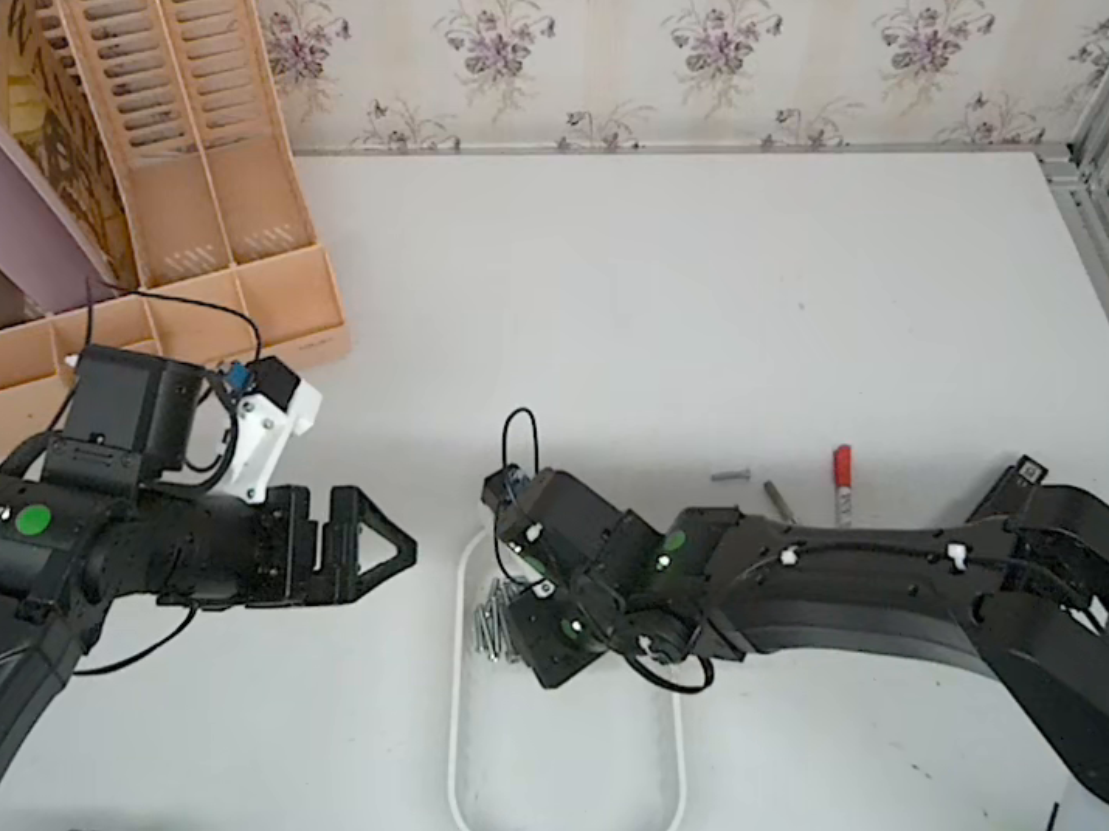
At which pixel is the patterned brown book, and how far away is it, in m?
(45, 109), 0.994 m
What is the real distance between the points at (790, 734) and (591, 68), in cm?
66.9
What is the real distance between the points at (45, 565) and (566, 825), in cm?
47.5
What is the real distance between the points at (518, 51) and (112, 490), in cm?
73.0
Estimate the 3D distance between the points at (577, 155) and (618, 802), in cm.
67.4
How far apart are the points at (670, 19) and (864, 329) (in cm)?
36.6
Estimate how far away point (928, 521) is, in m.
0.95
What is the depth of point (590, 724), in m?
0.85
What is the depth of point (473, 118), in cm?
123.9
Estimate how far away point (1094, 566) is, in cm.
52.2
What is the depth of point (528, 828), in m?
0.80
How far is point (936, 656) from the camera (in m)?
0.54
